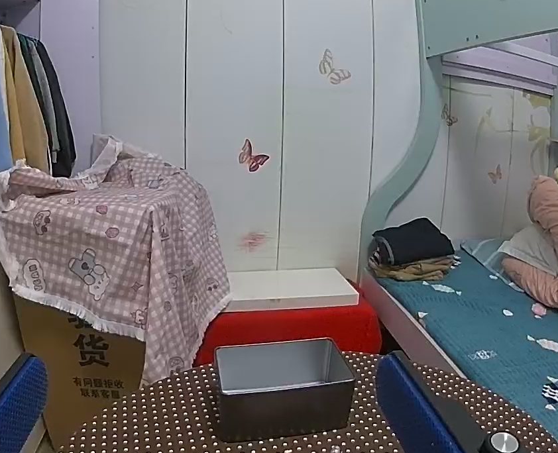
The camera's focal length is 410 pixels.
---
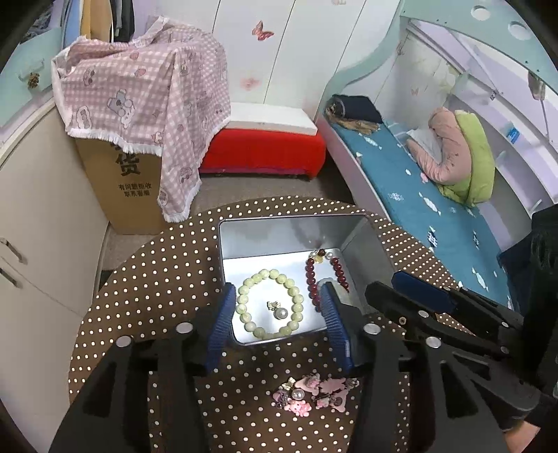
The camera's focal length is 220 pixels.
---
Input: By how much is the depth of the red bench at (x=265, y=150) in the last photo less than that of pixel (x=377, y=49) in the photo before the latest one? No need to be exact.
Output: 52 centimetres
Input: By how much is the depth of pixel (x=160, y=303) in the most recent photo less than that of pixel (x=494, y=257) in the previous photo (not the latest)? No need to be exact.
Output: 153 centimetres
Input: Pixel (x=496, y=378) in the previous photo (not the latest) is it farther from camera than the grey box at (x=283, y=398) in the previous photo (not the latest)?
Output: yes
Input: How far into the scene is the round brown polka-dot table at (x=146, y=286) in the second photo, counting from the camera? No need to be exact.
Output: approx. 18 centimetres
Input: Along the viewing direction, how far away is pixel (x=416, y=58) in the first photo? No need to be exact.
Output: approx. 170 centimetres
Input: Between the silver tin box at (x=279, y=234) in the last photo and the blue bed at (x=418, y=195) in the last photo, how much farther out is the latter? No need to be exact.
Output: approx. 76 centimetres
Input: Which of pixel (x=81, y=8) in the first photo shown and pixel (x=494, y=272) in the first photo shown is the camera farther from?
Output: pixel (x=494, y=272) in the first photo shown
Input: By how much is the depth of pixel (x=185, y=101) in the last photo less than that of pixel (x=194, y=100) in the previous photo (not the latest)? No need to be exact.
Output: 108 centimetres
